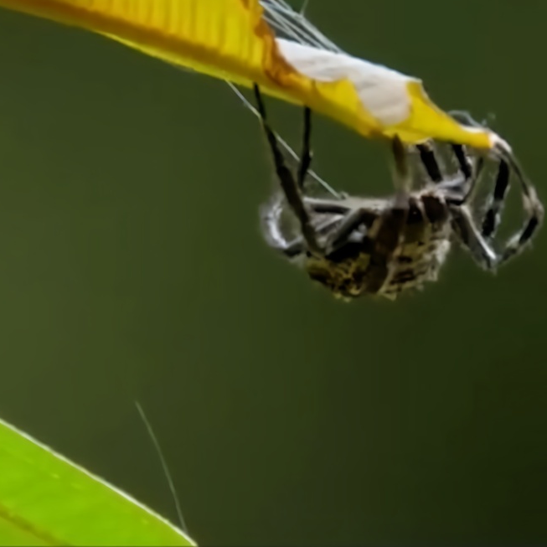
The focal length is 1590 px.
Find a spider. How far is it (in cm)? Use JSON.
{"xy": [394, 220], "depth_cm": 10.3}
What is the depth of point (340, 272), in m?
0.108
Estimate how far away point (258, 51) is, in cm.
7.4
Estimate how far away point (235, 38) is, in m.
0.075
